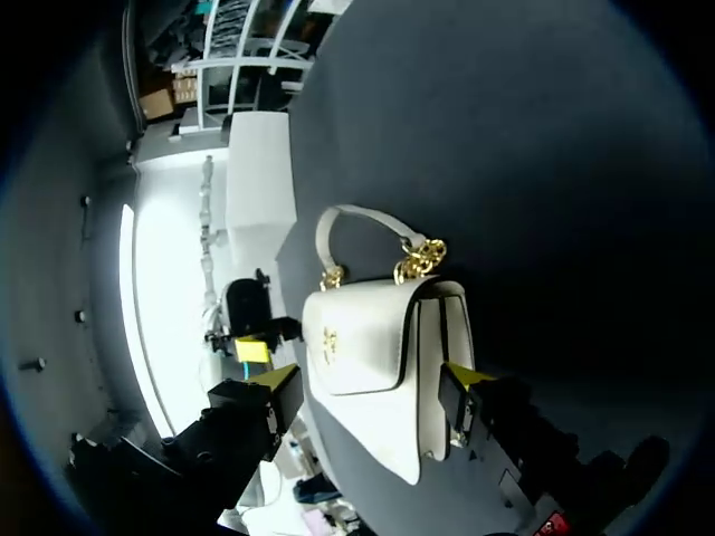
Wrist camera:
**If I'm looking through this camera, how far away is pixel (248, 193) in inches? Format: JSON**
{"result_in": 15.8}

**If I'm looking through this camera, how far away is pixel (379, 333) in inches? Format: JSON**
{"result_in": 5.1}

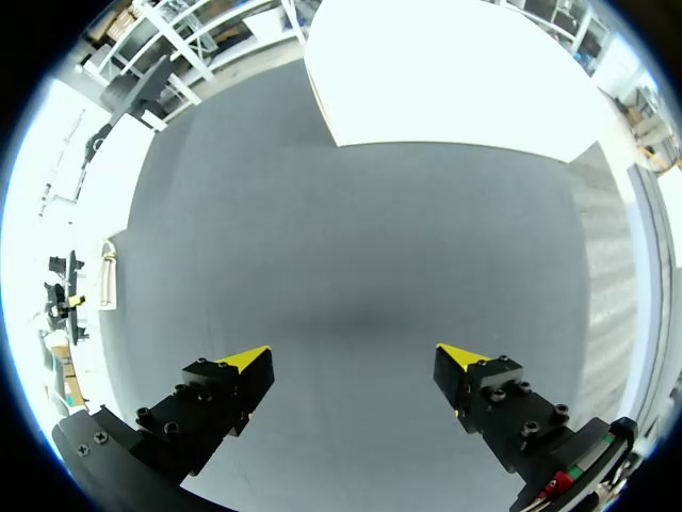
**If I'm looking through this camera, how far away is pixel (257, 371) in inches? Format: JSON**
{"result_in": 3.6}

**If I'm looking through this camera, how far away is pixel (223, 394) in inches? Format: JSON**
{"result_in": 2.5}

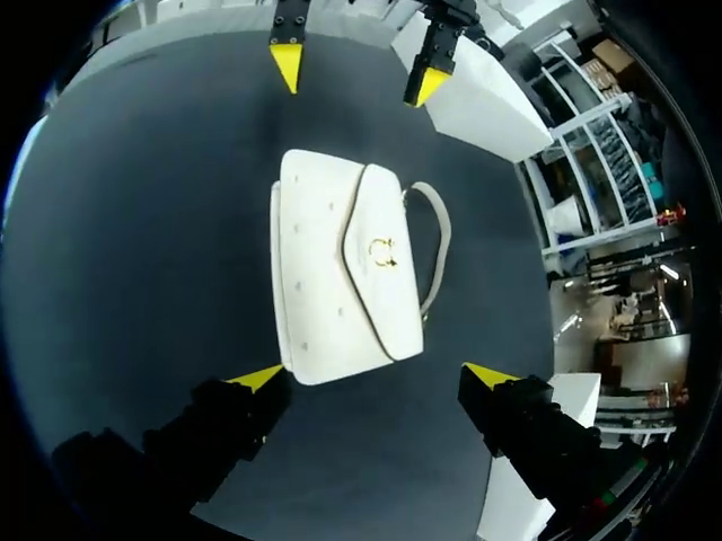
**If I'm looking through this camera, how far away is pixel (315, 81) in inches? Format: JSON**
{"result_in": 11.0}

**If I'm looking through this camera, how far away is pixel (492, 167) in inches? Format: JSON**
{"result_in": 17.5}

